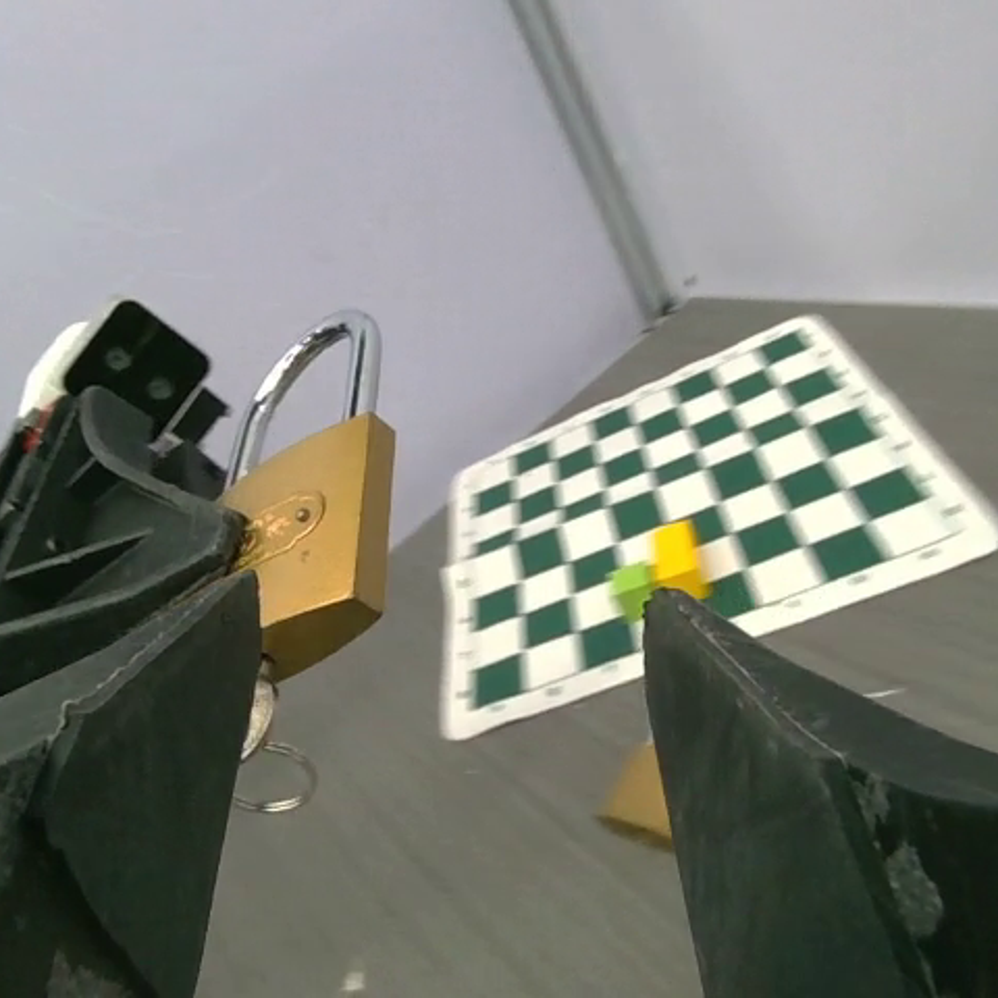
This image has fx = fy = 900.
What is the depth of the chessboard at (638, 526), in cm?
61.4
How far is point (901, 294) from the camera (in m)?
0.713
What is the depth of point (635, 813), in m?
0.428
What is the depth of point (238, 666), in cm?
14.0
